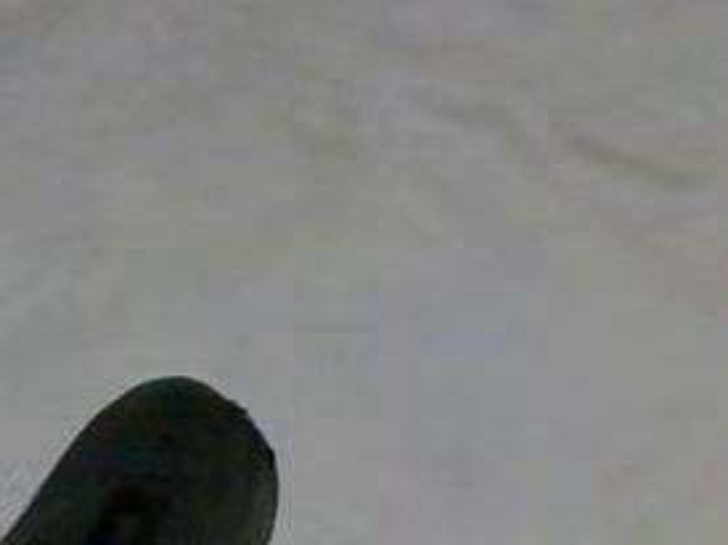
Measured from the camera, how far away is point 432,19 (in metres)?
0.64

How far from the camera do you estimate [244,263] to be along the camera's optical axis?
469mm

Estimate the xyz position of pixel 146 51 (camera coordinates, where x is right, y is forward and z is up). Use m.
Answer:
(-0.131, 0.717, 0.135)

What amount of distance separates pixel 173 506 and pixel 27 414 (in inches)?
14.06

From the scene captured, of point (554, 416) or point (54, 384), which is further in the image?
point (54, 384)

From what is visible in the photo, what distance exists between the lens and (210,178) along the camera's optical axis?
54.3 cm

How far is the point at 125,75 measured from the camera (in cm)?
69.0

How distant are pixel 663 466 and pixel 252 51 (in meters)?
0.43

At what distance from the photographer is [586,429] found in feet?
1.08

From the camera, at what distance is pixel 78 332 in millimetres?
459

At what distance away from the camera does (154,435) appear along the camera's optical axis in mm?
91

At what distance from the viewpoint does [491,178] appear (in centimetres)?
47.2

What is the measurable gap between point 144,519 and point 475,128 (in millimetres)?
448

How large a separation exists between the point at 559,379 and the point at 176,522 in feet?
0.93

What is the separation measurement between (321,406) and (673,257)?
0.454 feet

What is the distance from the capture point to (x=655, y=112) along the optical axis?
1.576 feet

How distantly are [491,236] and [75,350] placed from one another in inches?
6.67

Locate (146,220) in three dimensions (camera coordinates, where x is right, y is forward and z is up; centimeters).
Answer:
(-9.7, 52.4, 2.2)

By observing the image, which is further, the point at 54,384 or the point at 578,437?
the point at 54,384

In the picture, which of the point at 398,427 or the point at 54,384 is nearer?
the point at 398,427

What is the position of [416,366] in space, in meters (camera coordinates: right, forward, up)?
(0.019, 0.378, -0.033)
